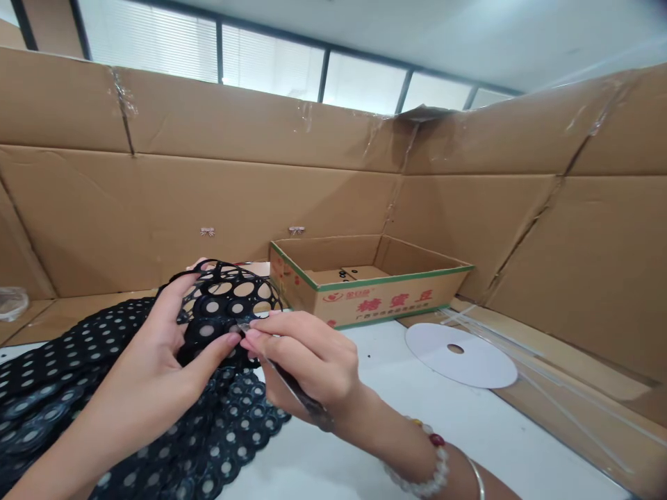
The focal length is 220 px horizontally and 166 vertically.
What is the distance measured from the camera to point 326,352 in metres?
0.144

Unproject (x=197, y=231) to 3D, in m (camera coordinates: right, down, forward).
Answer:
(-0.336, -0.061, 0.494)

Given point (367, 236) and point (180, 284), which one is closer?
point (180, 284)

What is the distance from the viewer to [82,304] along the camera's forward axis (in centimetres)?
41.1

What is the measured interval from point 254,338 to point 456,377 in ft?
1.481

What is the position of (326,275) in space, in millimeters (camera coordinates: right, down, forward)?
(-28, 109, 742)

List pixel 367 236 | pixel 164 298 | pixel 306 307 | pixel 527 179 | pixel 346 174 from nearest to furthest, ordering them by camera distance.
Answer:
1. pixel 164 298
2. pixel 306 307
3. pixel 527 179
4. pixel 346 174
5. pixel 367 236

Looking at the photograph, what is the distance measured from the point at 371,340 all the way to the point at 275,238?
40.2 cm

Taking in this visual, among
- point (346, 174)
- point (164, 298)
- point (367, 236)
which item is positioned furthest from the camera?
point (367, 236)

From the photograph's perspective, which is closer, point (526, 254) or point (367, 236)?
point (526, 254)

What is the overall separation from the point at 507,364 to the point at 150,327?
0.616 metres

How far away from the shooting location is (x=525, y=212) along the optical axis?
532 millimetres

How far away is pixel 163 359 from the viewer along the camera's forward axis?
0.120 m

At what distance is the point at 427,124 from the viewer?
2.138 ft

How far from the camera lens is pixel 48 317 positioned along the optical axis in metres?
0.357

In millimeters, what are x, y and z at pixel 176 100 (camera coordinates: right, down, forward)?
(-292, -376, 356)

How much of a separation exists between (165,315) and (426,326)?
58.3 cm

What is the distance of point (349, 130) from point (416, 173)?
245 mm

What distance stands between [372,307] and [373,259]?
367mm

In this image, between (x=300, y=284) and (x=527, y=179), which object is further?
(x=527, y=179)

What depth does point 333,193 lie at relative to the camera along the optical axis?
64.7 centimetres

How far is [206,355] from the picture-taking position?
14.1 cm

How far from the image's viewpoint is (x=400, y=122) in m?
0.629
